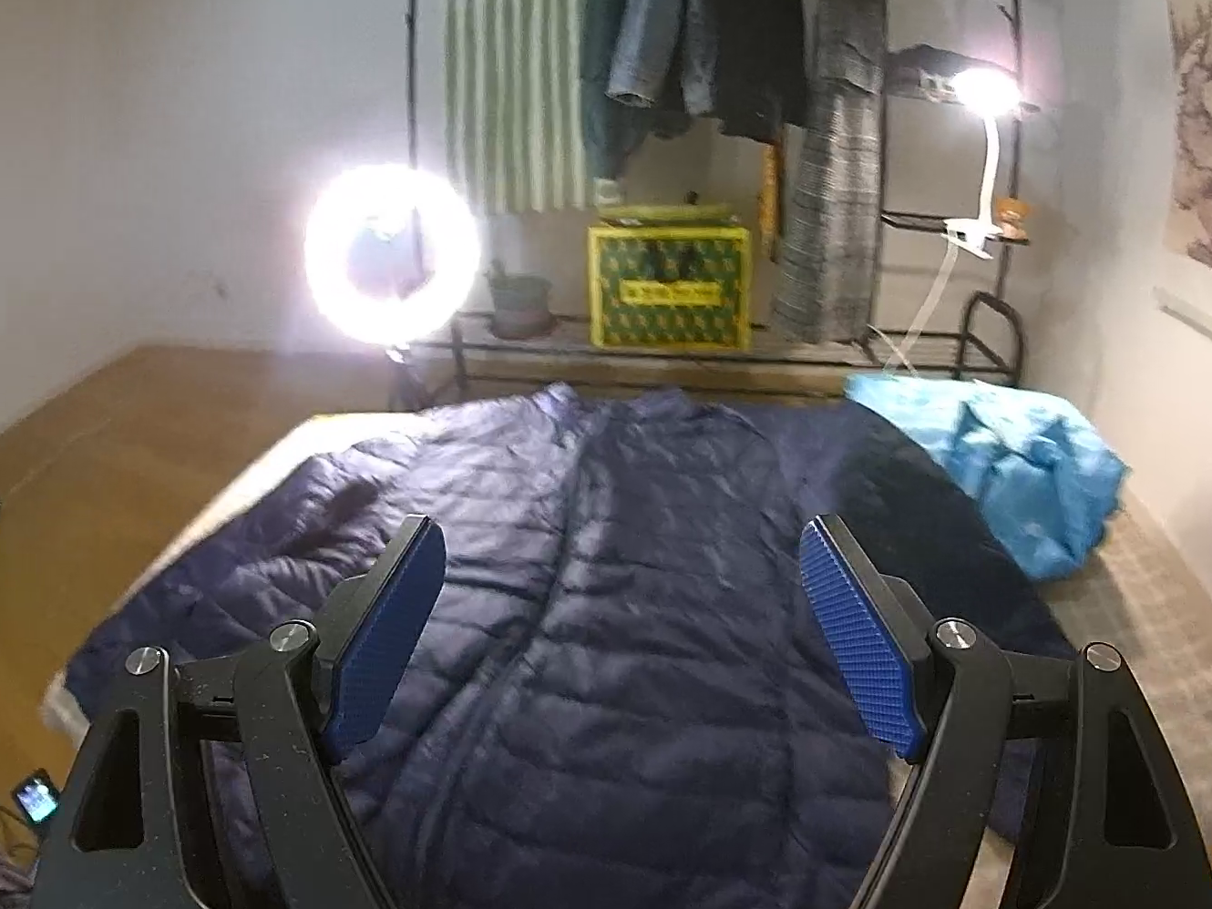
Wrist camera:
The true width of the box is 0.338 meters.
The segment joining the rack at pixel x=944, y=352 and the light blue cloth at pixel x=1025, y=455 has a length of 1.066 meters.
